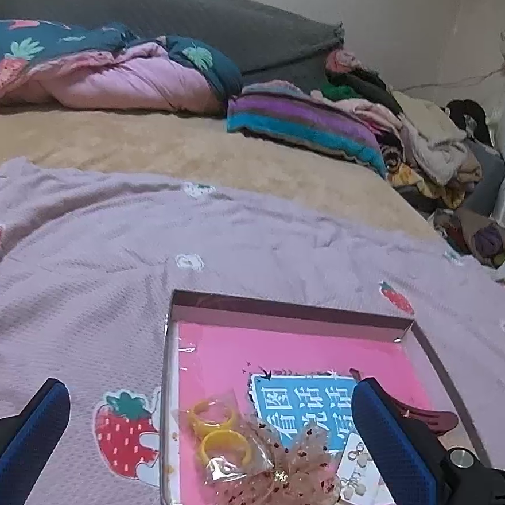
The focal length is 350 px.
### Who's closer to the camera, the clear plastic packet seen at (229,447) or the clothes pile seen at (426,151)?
the clear plastic packet

